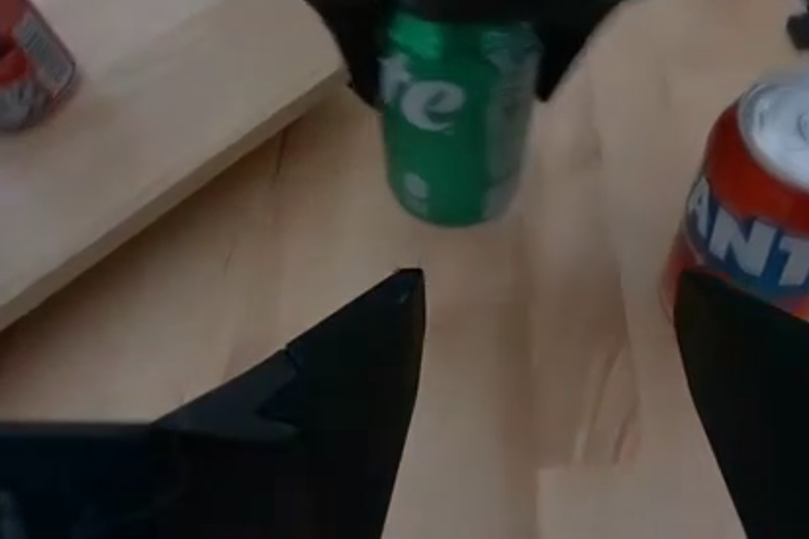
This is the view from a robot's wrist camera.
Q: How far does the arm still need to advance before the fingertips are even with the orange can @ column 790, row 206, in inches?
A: 3.3 inches
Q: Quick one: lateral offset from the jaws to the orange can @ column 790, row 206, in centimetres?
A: 7.9 centimetres right
